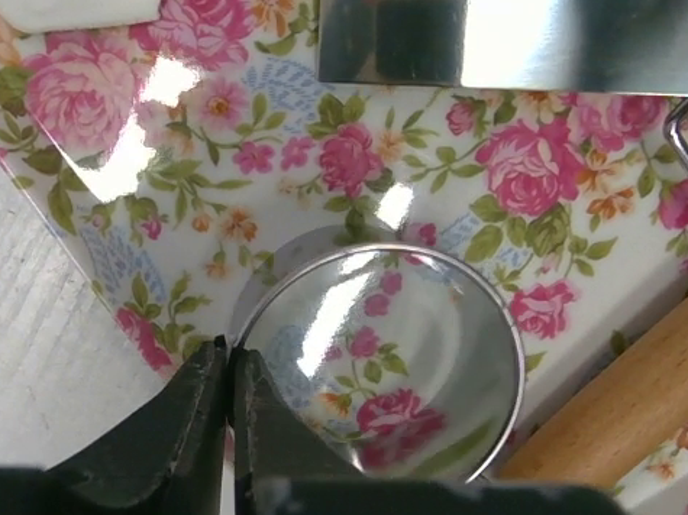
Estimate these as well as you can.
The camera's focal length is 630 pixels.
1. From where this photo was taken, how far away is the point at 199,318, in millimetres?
169 mm
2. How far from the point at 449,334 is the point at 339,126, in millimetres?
67 mm
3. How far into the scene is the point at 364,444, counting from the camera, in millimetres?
187 mm
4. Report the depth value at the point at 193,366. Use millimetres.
121 mm
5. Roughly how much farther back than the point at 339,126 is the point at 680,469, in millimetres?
49 mm
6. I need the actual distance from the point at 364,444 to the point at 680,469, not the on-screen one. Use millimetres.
107 mm
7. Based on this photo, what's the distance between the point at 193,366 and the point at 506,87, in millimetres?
102 mm
